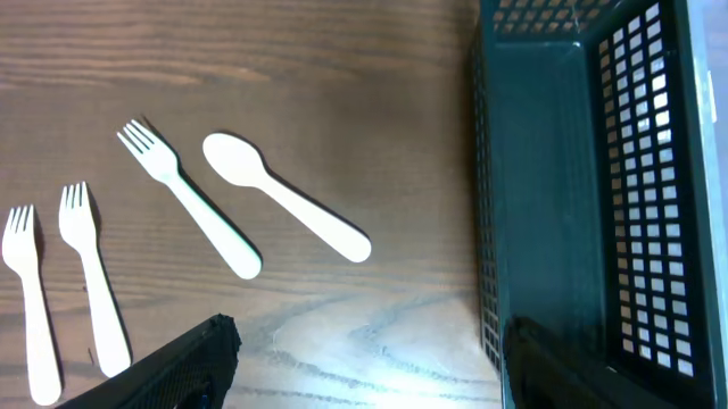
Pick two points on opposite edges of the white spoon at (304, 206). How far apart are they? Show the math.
Physical size ≈ 16.5 cm
Edges: (204, 140), (370, 250)
Size in pixels = √((370 − 204)² + (250 − 140)²) = 199 px
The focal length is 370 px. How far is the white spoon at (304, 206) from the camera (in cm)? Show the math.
Depth = focal length × physical size ÷ size in pixels = 370 × 16.5 ÷ 199 = 30.7 cm
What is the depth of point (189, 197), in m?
0.303
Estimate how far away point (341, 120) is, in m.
0.311
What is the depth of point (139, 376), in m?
0.063
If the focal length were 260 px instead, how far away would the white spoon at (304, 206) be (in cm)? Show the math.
Depth = focal length × physical size ÷ size in pixels = 260 × 16.5 ÷ 199 = 21.6 cm
